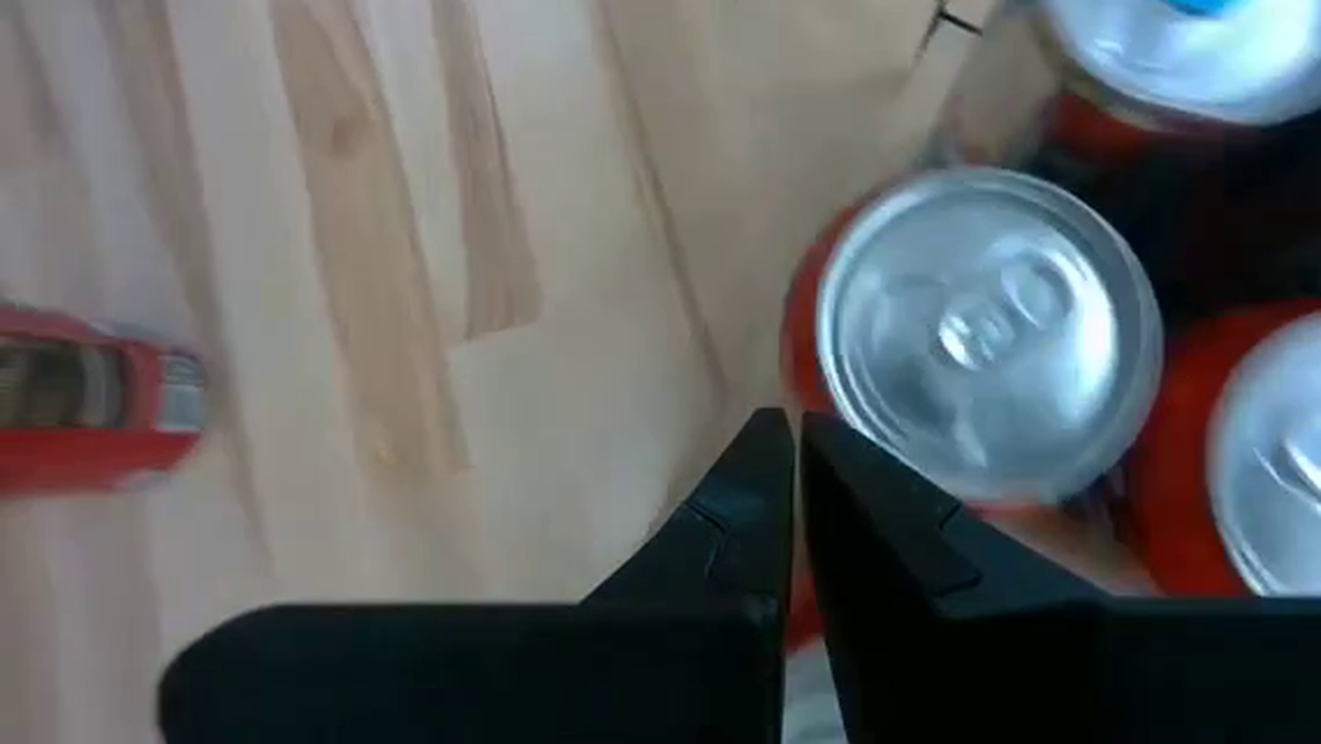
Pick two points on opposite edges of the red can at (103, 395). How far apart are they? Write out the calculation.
True size ≈ 5.8 cm
Opposite edges: (103, 327), (103, 490)
Size in the image = 490 - 327 = 163 px
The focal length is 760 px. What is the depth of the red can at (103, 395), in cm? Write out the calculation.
Depth = focal length * true size / size in the image = 760 * 5.8 / 163 = 27.0 cm
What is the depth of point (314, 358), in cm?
30.2
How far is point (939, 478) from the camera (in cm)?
12.2
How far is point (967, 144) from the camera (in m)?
0.170
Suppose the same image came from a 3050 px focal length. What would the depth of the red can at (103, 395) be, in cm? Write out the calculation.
Depth = focal length * true size / size in the image = 3050 * 5.8 / 163 = 108.5 cm
